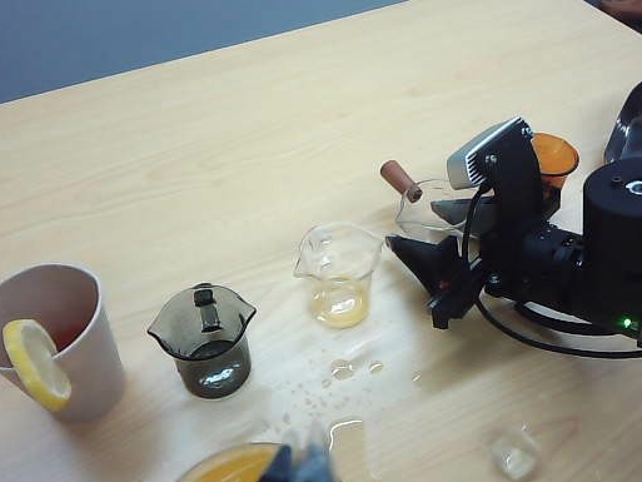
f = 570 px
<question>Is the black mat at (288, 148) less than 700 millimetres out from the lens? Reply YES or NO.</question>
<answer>I can't find the black mat in this picture.</answer>
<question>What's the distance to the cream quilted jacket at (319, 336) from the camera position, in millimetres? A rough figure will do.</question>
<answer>The camera can't see the cream quilted jacket from here.</answer>
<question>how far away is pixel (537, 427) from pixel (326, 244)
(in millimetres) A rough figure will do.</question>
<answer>224 millimetres</answer>
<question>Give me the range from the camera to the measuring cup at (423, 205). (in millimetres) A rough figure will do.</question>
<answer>489 millimetres</answer>
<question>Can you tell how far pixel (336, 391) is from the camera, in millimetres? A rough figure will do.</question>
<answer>408 millimetres</answer>
